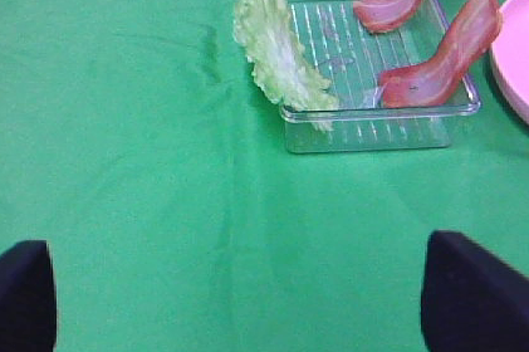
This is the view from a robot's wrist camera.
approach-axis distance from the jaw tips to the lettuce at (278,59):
31.4cm
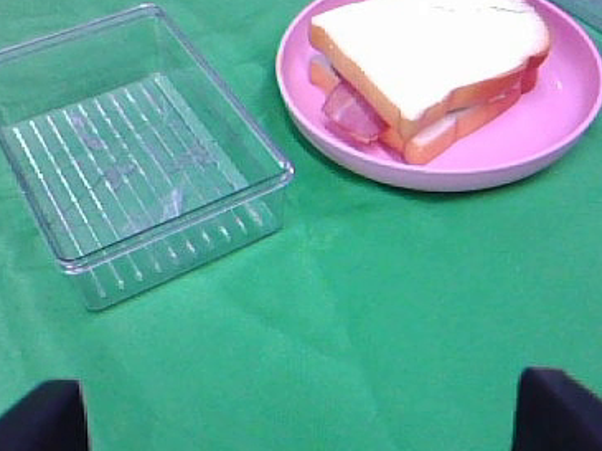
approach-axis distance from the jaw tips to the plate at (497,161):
38.1cm
